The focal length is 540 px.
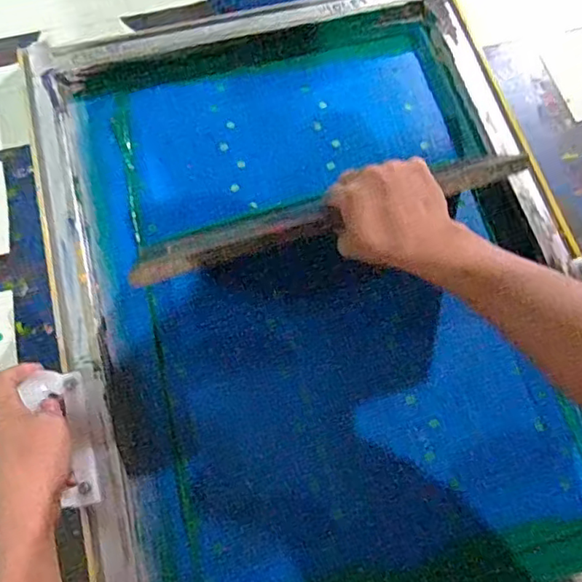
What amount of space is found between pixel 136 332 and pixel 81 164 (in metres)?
0.222

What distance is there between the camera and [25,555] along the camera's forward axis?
0.363 meters

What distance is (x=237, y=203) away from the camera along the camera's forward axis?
0.625 meters

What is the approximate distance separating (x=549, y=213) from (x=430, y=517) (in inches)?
13.40

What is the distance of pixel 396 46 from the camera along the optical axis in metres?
0.709

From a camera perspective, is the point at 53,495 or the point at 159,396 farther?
the point at 159,396

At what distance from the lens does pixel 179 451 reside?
1.649 ft

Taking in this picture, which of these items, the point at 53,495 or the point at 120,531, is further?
the point at 120,531

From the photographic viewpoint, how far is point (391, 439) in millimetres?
509

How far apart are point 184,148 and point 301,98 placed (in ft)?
0.507

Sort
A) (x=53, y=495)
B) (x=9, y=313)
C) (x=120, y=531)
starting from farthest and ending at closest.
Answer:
(x=9, y=313), (x=120, y=531), (x=53, y=495)

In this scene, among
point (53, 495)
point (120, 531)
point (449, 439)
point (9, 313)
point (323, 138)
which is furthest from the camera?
point (323, 138)

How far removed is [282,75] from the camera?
0.700 metres

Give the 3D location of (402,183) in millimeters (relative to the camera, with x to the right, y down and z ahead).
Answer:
(96, -89, 472)

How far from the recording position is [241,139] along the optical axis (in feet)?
2.163

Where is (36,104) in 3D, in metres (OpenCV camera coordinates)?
(-0.291, -0.209, 0.655)

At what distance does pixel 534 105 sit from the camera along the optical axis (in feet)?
2.205

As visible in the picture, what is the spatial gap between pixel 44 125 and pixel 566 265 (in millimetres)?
588

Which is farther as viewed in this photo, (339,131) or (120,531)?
(339,131)

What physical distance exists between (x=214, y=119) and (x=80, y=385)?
35.0 centimetres

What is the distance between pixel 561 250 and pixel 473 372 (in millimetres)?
160

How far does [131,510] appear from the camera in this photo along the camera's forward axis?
18.52 inches

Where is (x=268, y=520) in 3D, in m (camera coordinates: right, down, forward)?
(-0.020, 0.213, 0.480)
